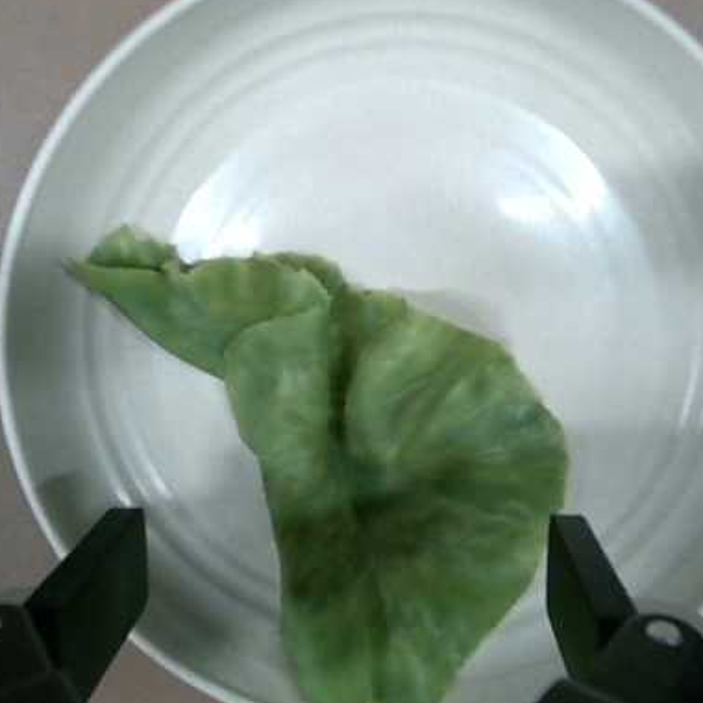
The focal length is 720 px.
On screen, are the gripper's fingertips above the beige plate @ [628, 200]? No.
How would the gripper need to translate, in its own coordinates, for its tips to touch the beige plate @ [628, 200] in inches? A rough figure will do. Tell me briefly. 3 in to the right, 3 in up and 1 in forward to get there.
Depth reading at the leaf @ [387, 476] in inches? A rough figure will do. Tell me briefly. Around 7 in.
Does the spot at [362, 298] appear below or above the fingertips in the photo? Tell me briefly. In the photo, the spot at [362, 298] is above the fingertips.
